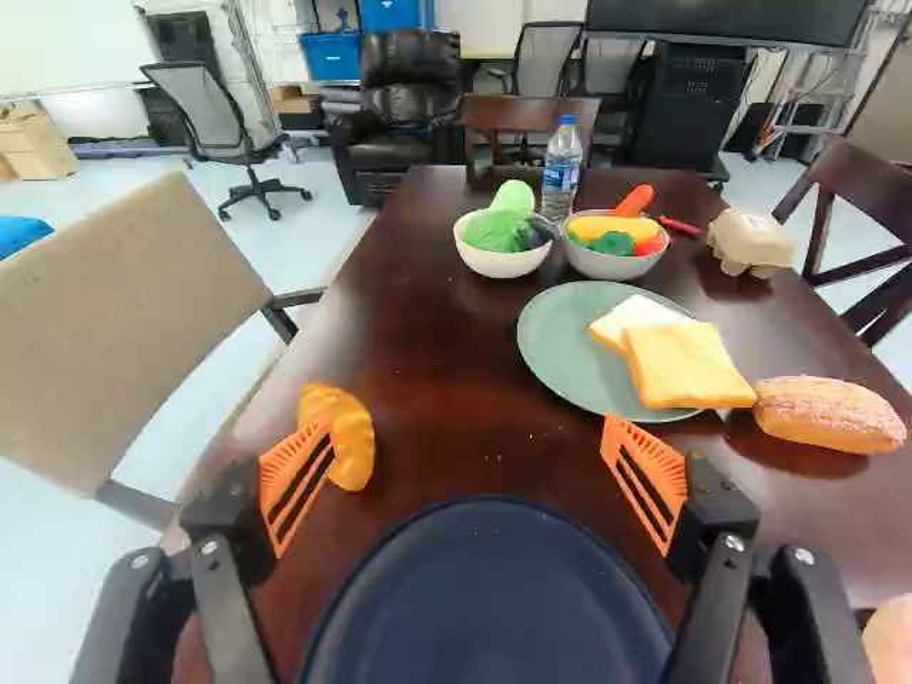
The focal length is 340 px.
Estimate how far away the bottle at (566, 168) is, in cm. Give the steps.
Physical size ~ 6.4 cm
Opposite edges: (544, 165), (580, 171)
Apparent size = sqrt((580 - 544)**2 + (171 - 165)**2) = 36 px
Distance from the camera = focal length * physical size / apparent size = 340 * 6.4 / 36 = 60.4 cm
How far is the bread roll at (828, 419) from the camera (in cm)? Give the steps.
Physical size ~ 6.8 cm
Opposite edges: (823, 447), (836, 379)
Apparent size = sqrt((836 - 823)**2 + (447 - 379)**2) = 69 px
Distance from the camera = focal length * physical size / apparent size = 340 * 6.8 / 69 = 33.5 cm
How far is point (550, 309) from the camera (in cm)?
49.0
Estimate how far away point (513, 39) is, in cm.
292.9
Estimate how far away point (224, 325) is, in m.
0.618
